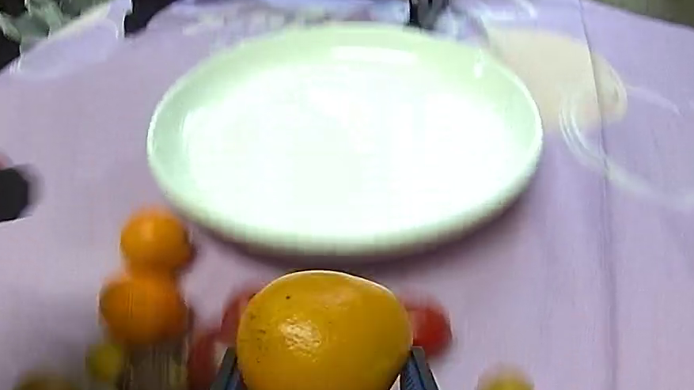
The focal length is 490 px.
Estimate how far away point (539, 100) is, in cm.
34.7
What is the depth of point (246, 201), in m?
0.289
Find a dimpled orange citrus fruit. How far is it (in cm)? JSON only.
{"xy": [324, 348], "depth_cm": 10.0}
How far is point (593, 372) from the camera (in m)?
0.201
